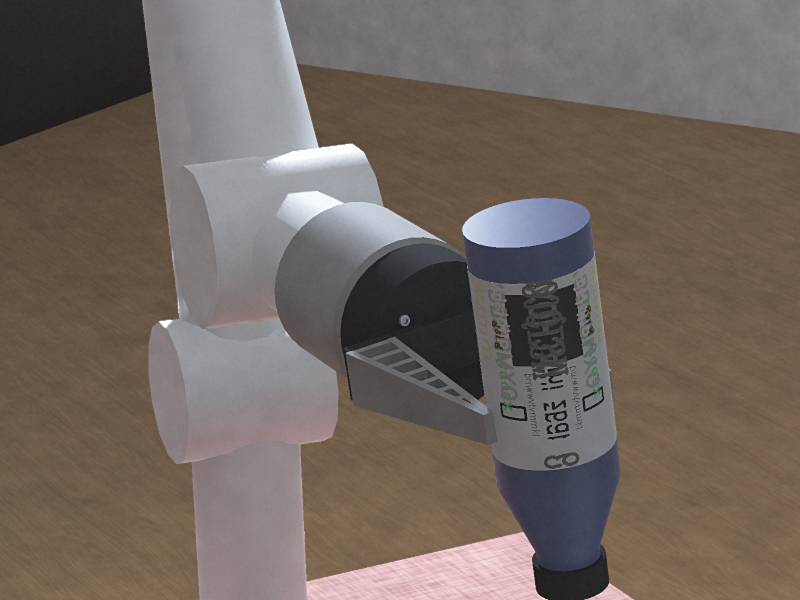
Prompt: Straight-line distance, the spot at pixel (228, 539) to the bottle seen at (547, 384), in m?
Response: 0.49

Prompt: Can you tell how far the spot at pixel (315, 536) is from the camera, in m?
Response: 3.75

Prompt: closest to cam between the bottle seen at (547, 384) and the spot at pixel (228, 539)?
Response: bottle seen at (547, 384)

